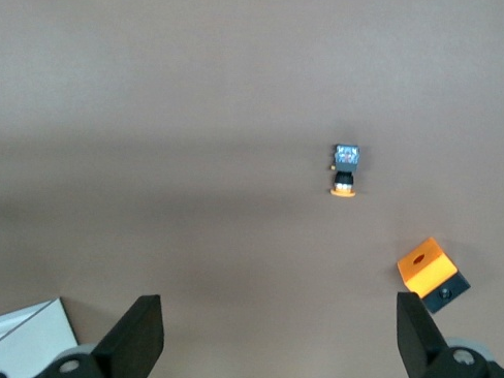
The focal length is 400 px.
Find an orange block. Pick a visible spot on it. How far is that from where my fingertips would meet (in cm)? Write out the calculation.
Where the fingertips would meet: pixel (279, 301), depth ≈ 16.4 cm
Orange block: pixel (426, 268), depth ≈ 57.2 cm
Ahead = object depth - fingertip depth = 57.2 - 16.4 = 40.8 cm
Right of the fingertips ≈ 18.3 cm
Down from the fingertips ≈ 10.2 cm
Distance = √(ahead² + right² + down²) = √(40.8² + 18.3² + 10.2²) = 45.9 cm
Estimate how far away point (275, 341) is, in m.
0.685
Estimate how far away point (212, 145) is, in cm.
64.0
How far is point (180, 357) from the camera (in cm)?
70.2
